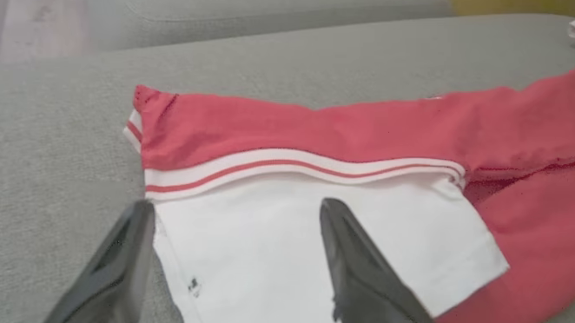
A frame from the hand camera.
Query: From this vantage point, how far off is point (239, 62)?
[1] 355 mm [2] 1325 mm [3] 686 mm [4] 184 mm
Result: 1
Query: How far is point (82, 101) from point (518, 267)?
[1] 127 mm [2] 277 mm
Result: 2
Query: How much farther from the viewer is point (518, 267) than point (289, 319)?
[1] 115 mm [2] 27 mm [3] 71 mm [4] 43 mm
Result: 4
Query: Taking depth into account, what's the distance between point (86, 187) and point (82, 207)?
Result: 14 mm.
